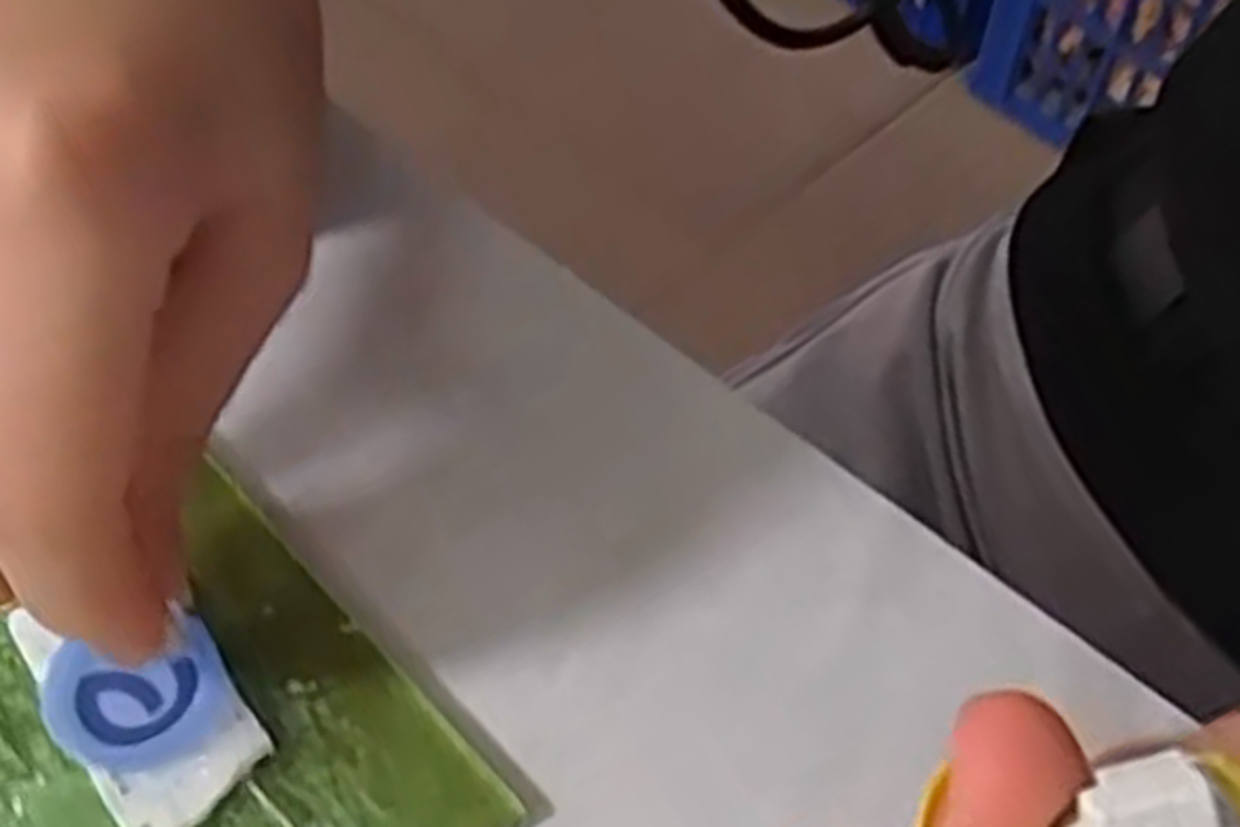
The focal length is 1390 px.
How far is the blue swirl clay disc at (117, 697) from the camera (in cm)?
21.2
